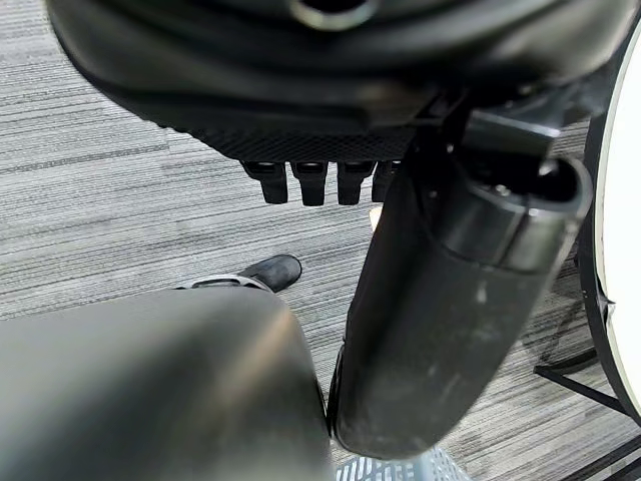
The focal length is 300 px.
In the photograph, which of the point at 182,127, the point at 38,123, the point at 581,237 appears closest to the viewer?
the point at 182,127

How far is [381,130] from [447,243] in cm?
2.7

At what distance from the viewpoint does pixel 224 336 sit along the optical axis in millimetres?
87

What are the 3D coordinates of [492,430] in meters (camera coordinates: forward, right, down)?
(0.741, 0.380, 0.428)

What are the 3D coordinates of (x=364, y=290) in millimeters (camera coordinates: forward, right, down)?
(66, 6, 8)

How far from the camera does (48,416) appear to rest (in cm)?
8.6

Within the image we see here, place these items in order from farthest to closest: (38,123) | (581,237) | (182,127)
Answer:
(38,123), (581,237), (182,127)

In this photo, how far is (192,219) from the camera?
574 mm

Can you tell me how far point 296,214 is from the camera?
2.015 ft

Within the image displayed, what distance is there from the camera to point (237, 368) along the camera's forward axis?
8.2cm

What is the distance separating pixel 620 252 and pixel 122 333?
44.3 cm

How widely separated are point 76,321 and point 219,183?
0.53 metres

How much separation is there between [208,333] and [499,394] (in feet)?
2.78

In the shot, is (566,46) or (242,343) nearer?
(566,46)

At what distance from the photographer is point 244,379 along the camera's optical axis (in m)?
0.08

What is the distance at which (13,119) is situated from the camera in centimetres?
50.6

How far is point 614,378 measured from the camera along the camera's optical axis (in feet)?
1.25

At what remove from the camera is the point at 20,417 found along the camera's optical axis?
0.273ft

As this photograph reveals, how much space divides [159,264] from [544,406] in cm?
95.2

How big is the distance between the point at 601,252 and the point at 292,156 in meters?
0.39

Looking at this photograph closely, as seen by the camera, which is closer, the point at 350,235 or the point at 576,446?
the point at 350,235

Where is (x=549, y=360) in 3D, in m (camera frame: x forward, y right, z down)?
(0.770, 0.539, 0.269)

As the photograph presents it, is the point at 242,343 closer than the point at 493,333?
No
